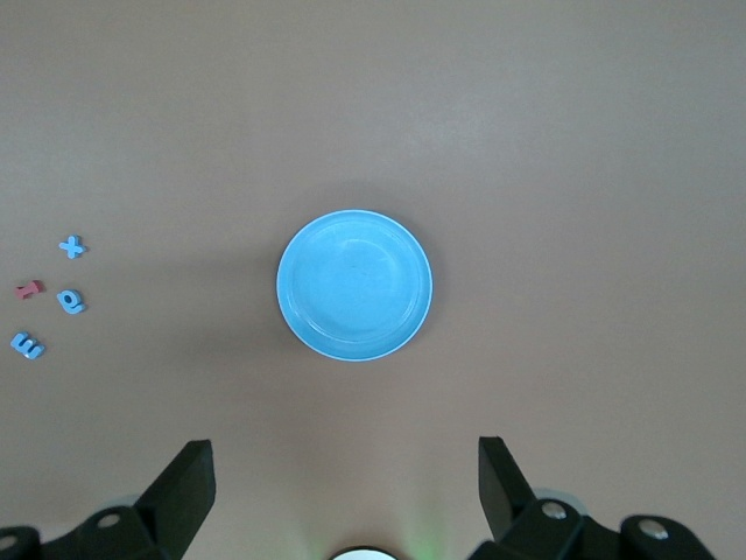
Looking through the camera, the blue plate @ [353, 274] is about 0.59 m away.
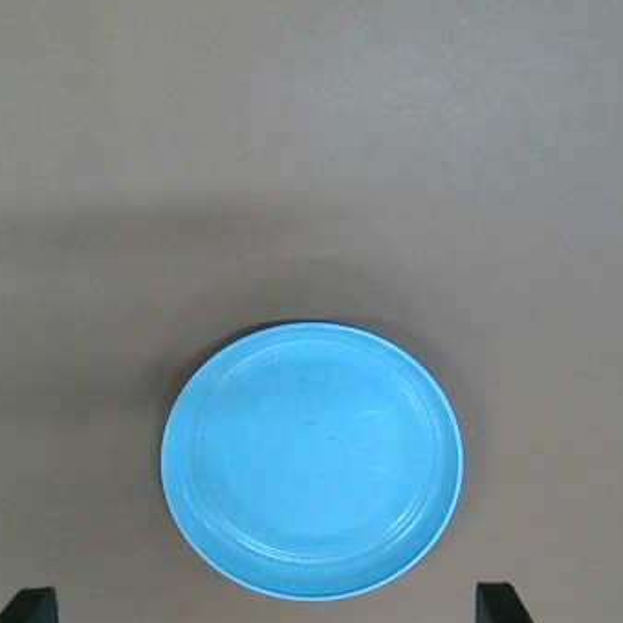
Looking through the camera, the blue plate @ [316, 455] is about 0.48 m away.
